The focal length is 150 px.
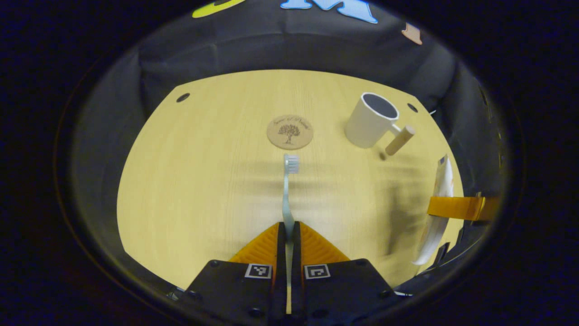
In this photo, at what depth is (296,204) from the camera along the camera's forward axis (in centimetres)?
21.7

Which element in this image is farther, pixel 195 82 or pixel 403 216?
pixel 195 82

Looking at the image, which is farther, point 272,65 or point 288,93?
point 272,65

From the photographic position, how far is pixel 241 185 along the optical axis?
226 millimetres

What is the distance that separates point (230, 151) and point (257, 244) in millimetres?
209

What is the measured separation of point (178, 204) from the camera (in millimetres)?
197

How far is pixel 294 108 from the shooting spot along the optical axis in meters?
0.324

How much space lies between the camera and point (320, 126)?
0.300 m

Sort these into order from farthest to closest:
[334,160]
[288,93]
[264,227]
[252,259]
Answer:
[288,93], [334,160], [264,227], [252,259]

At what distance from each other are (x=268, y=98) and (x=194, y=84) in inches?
15.40

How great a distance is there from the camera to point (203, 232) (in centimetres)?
18.0

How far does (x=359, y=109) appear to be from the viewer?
0.716ft

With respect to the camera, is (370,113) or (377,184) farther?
(377,184)

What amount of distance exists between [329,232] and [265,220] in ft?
0.330

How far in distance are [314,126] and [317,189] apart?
0.518ft

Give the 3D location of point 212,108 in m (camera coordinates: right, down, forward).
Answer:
(-0.210, -0.175, 0.320)

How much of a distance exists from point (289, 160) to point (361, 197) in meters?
0.164

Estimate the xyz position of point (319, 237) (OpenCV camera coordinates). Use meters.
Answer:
(0.025, 0.071, 0.109)

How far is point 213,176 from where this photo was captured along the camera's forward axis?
0.230 metres

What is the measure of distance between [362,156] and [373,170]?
0.040m

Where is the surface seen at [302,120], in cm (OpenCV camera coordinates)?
(2.8, -11.3, 30.4)

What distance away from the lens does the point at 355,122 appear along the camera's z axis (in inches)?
9.59

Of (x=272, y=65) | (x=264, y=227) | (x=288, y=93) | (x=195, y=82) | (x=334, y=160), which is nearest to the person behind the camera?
(x=264, y=227)
